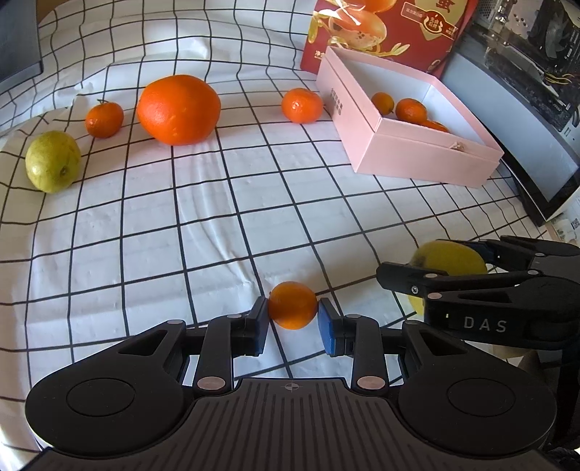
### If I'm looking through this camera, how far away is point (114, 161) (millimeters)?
219 mm

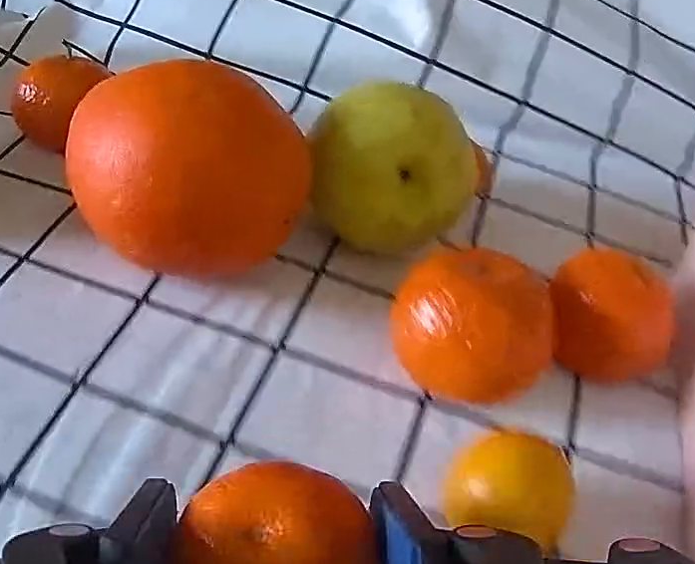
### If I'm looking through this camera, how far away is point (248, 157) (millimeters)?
206 mm

